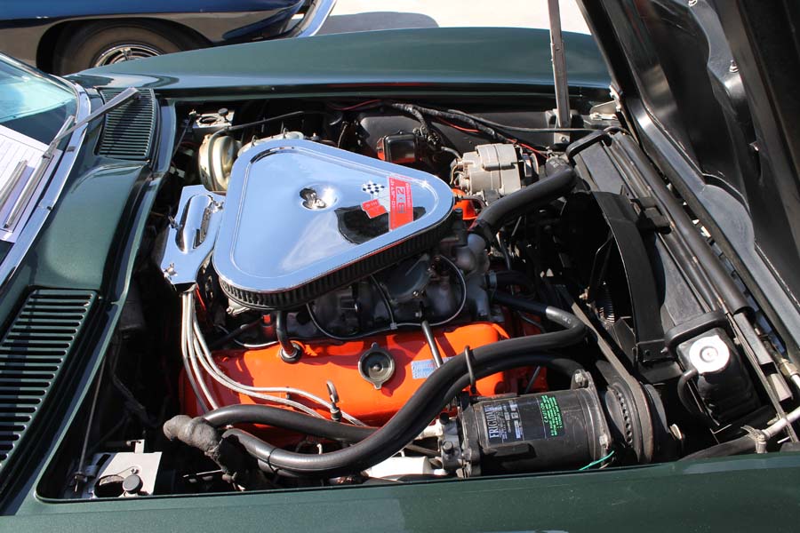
the chrome air filter housing @ (319, 221) depth value (centimetres):
140
